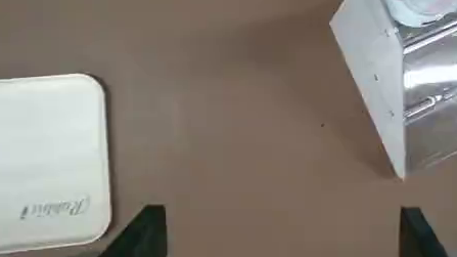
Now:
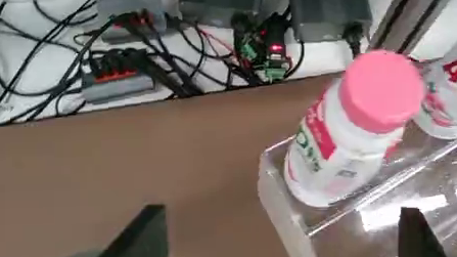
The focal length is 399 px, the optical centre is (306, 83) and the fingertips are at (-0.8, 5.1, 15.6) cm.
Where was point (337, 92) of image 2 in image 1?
out of view
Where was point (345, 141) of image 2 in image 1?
out of view
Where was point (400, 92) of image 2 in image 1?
out of view
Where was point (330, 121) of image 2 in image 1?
out of view
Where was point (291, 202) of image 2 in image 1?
[389, 17]
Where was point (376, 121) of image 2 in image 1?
out of view
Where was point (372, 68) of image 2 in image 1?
out of view
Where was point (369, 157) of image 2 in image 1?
out of view
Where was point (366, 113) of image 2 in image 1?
out of view
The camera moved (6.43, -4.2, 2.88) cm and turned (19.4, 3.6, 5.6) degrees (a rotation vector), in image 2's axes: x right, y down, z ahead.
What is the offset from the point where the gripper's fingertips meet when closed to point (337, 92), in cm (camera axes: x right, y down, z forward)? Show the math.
In image 1: out of view, so can't triangulate
Estimated depth ≈ 20.5 cm
Right of the camera = (x − centre x) × depth / focal length = (337 − 306) × 20.5 / 399 = 1.6 cm
Down from the camera = (y − centre y) × depth / focal length = (92 − 83) × 20.5 / 399 = 0.5 cm
Offset = (right, down, depth) − fingertips = (1.6, 0.5, 20.5) − (-0.8, 5.1, 15.6) = (2.4, -4.6, 4.9) cm
Would the fingertips close on that exact spot? no
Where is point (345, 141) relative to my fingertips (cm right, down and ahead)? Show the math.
In image 1: out of view, so can't triangulate
Estimated depth ≈ 21.6 cm
Right of the camera = (x − centre x) × depth / focal length = (345 − 306) × 21.6 / 399 = 2.1 cm
Down from the camera = (y − centre y) × depth / focal length = (141 − 83) × 21.6 / 399 = 3.1 cm
Offset = (right, down, depth) − fingertips = (2.1, 3.1, 21.6) − (-0.8, 5.1, 15.6) = (2.9, -2.0, 6.0) cm
Would the fingertips close on that exact spot? no
